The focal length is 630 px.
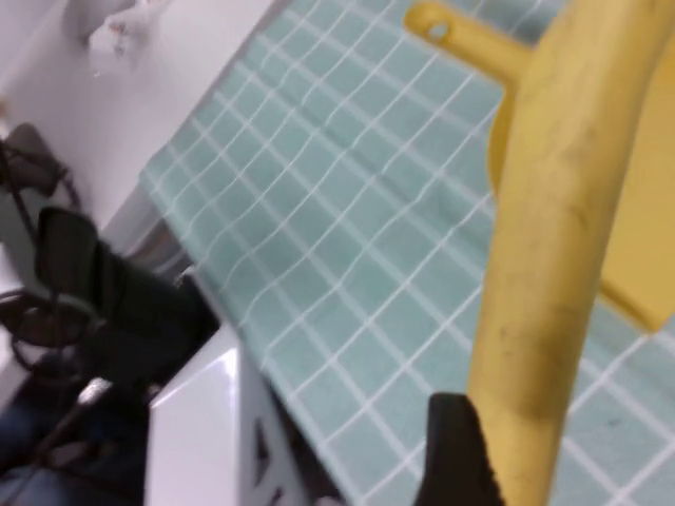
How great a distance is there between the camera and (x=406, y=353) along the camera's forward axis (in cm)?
43.6

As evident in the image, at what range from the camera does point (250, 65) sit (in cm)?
68.3

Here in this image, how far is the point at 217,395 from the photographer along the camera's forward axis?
0.528m

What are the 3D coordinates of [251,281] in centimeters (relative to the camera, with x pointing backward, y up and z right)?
(-54.7, -1.0, -6.9)

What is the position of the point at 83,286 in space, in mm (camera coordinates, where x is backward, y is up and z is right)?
(-450, -11, -175)

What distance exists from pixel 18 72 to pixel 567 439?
1041mm

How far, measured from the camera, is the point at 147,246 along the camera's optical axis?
2.435 feet

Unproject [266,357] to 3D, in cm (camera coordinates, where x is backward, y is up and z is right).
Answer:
(-50.2, -7.0, -5.2)

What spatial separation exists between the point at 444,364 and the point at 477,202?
4.70 inches

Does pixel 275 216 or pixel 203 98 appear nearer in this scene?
pixel 275 216

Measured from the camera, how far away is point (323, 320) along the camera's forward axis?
1.596 ft

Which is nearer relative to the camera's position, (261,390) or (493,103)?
(493,103)

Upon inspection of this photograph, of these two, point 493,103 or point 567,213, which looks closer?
point 567,213

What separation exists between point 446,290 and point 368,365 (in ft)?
0.250

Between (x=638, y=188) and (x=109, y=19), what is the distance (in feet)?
2.261

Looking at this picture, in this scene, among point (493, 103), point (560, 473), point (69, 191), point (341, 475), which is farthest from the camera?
point (69, 191)

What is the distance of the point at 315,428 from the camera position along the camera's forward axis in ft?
1.477

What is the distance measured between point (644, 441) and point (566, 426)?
40 mm

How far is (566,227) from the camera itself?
13.0 centimetres

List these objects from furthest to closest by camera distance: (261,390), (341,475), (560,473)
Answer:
1. (261,390)
2. (341,475)
3. (560,473)

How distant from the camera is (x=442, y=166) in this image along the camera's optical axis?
0.483 meters

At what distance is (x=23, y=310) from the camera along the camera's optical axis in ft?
1.403

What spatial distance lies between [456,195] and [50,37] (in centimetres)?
85.3
